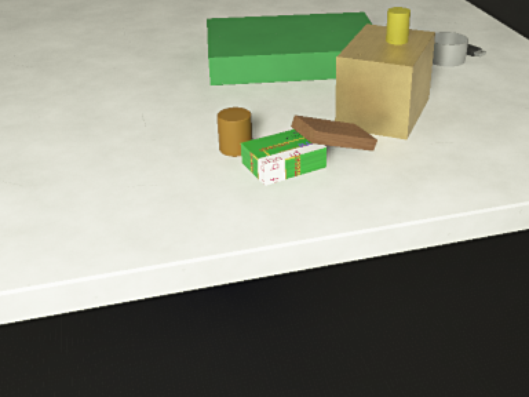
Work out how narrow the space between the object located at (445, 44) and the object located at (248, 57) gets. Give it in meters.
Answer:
0.06
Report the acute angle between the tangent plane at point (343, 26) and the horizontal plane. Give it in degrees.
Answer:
0
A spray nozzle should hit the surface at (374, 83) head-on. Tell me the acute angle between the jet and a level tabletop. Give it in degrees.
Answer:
0
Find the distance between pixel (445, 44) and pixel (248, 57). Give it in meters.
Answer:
0.24
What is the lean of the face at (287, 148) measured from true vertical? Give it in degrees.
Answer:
90
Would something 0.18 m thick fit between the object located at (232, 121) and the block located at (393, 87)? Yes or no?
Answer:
no
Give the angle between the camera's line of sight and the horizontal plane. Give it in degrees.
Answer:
32
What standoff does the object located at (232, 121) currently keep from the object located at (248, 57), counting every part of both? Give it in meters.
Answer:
0.14
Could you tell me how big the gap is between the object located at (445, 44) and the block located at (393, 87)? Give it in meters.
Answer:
0.10
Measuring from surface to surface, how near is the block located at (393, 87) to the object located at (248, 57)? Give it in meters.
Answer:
0.03
